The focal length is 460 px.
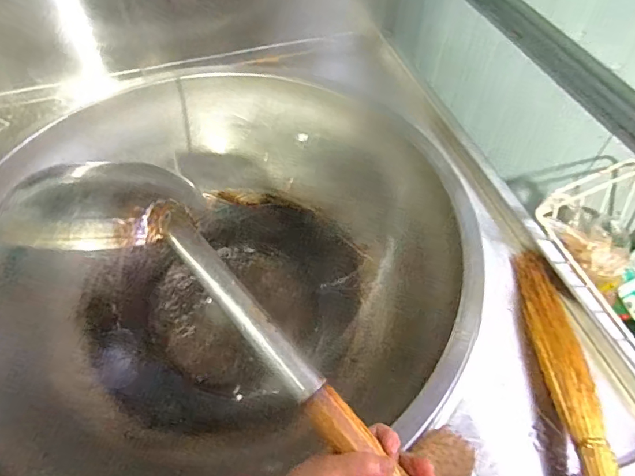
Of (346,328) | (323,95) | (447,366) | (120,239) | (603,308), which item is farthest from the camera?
(323,95)

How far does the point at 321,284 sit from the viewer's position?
95.0 centimetres

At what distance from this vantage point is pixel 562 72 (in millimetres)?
954

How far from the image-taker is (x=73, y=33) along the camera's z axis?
3.538 ft

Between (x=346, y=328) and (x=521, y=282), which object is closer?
(x=521, y=282)

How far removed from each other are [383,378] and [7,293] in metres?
0.649

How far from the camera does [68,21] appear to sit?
3.462 ft

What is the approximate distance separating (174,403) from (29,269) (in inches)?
13.88

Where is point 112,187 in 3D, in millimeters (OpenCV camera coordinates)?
(-197, -48, 450)

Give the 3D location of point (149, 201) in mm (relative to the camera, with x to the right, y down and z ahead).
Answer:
(-167, -36, 465)

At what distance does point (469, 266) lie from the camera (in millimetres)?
709

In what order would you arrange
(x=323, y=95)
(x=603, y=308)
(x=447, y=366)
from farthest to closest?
(x=323, y=95) > (x=603, y=308) > (x=447, y=366)

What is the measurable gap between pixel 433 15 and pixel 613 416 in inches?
41.67

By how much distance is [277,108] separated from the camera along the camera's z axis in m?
1.027

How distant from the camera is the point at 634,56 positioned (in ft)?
2.578

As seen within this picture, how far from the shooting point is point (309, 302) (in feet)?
3.110

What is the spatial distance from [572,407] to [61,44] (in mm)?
1231

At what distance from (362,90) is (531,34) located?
15.20 inches

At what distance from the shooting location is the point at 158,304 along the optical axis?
96.0cm

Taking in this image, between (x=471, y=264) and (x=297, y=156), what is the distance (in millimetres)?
487

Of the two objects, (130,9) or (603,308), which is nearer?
(603,308)

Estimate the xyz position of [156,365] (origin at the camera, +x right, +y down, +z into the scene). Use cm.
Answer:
(-30.8, 24.5, 88.5)
